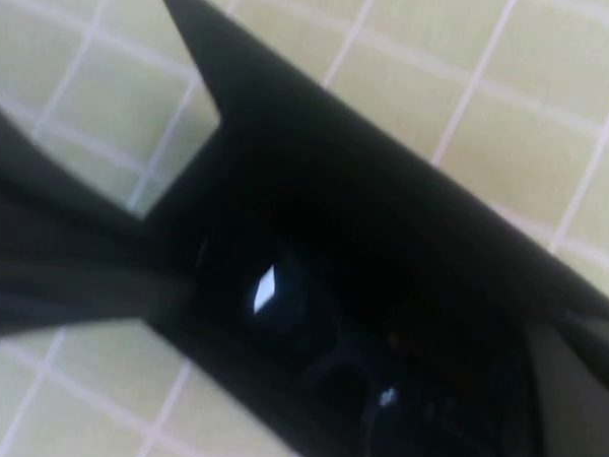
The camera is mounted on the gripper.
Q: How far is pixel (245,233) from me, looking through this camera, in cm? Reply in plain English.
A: Measured from the camera, pixel (245,233) is 21.2 cm away.
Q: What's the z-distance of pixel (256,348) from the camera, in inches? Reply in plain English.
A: Pixel (256,348) is at a depth of 8.1 in.
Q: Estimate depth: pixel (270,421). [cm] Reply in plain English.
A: The distance from the camera to pixel (270,421) is 20.7 cm.
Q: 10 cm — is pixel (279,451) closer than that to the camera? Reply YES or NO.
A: NO
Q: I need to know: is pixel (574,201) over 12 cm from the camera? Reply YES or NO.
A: YES
